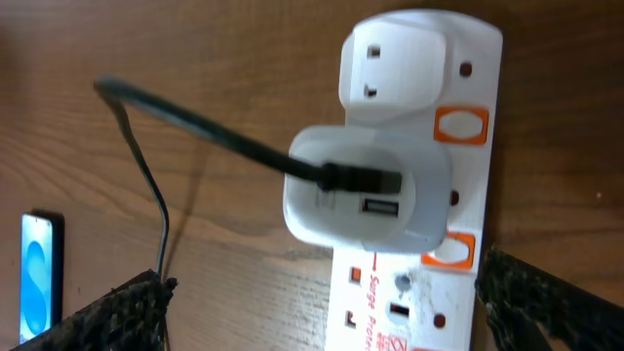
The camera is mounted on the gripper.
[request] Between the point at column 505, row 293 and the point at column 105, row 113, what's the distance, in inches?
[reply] 13.1 inches
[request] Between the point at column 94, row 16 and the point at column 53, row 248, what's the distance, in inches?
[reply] 9.3 inches
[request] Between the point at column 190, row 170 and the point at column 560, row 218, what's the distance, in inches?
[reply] 8.9 inches
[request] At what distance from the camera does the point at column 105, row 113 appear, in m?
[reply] 0.293 meters
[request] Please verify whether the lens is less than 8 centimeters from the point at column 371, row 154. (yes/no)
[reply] no
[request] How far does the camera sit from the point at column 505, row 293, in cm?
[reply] 7.7 centimeters
